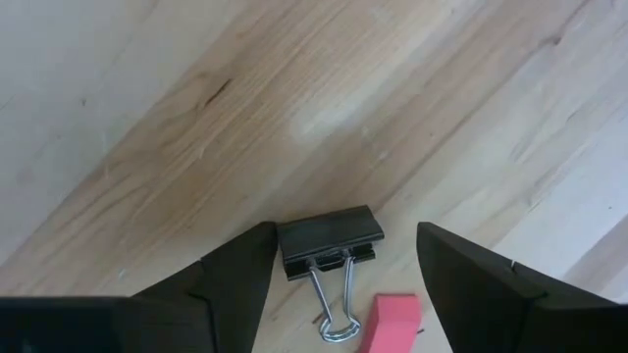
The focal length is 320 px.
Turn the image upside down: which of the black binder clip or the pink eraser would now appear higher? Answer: the pink eraser
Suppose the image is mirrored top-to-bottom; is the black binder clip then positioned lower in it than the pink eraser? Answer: yes
